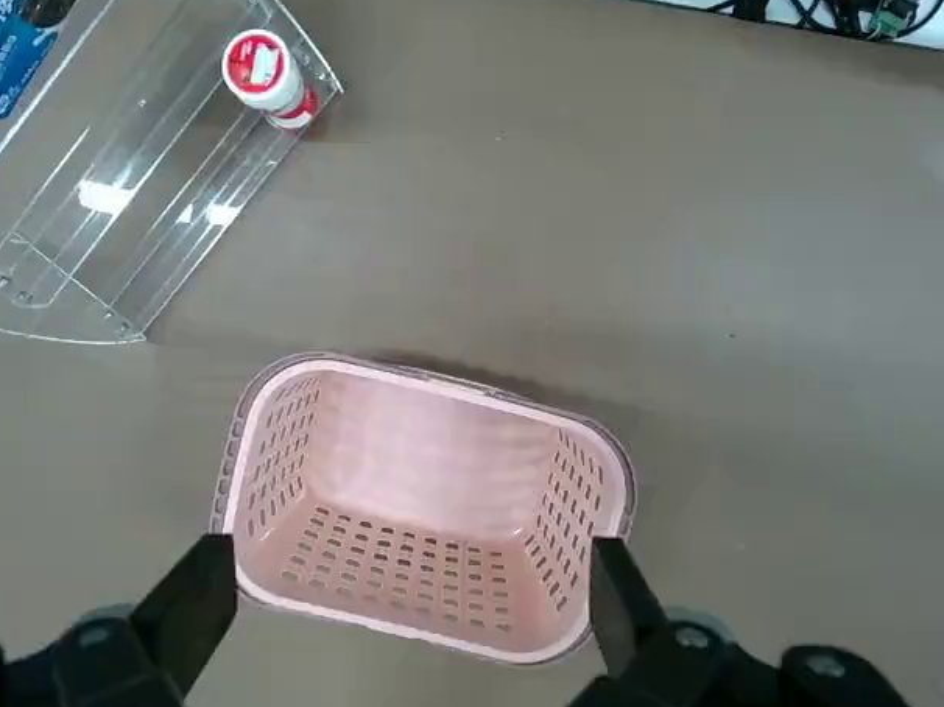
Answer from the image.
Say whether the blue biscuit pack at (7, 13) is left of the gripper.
Yes.
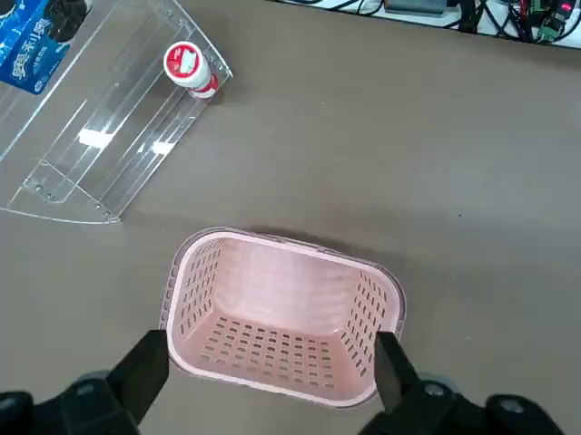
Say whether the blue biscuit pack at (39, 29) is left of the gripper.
Yes.
